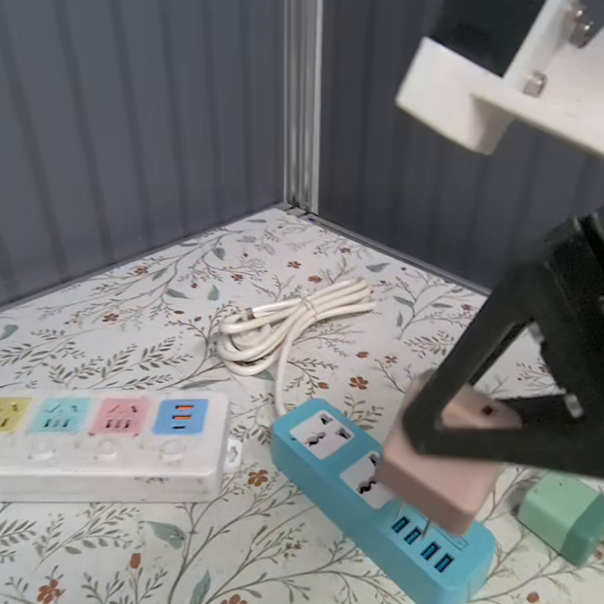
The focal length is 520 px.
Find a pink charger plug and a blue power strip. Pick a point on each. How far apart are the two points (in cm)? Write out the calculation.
Pink charger plug: at (435, 475), depth: about 19.2 cm
Blue power strip: at (448, 579), depth: about 27.8 cm
Difference across the image: about 7.6 cm
Depth difference = 27.8 - 19.2 = 8.6 cm
Straight-line distance = sqrt(difference across the image^2 + depth difference^2) = sqrt(7.6^2 + 8.6^2) = 11.5 cm
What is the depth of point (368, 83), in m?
0.67
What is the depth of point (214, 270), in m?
0.60
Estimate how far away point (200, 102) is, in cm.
64.1
